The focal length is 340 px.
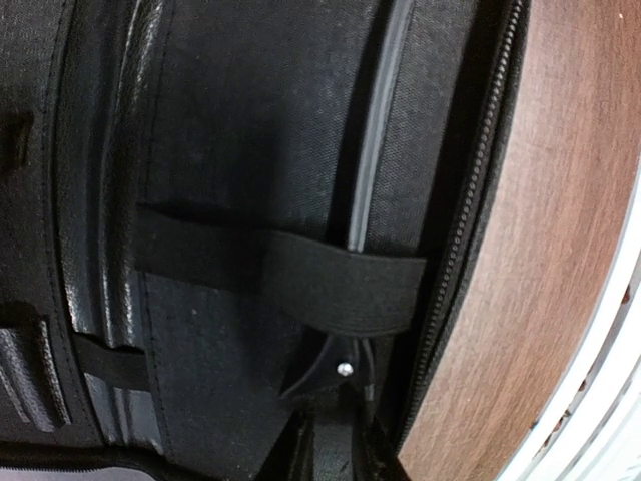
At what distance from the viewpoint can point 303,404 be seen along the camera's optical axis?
0.095m

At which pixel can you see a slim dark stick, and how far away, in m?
(373,150), 0.069 m

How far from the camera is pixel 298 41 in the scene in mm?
64

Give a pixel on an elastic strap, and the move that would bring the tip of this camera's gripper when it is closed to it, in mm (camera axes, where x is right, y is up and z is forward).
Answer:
(300, 271), offset (-7, 48, -20)

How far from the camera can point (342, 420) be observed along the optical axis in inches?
3.40

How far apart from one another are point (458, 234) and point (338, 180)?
0.029 meters

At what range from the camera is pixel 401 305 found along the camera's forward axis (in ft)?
0.241

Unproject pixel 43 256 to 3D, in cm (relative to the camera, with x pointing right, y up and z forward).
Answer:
(-8.8, -0.2, 7.9)

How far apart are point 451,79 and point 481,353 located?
0.266 ft

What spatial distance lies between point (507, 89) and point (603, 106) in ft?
0.148

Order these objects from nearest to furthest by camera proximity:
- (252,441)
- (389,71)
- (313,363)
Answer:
(389,71)
(313,363)
(252,441)

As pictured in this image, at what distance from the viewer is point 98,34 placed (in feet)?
0.200

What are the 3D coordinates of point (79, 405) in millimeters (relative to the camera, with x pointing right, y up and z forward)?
(-99, -61, 99)

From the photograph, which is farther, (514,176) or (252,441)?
(252,441)

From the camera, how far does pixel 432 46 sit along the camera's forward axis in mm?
62

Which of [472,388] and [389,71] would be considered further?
[472,388]

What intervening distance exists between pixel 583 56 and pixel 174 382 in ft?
0.534

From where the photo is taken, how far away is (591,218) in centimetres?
8.3

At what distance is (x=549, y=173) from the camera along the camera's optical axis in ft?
0.261
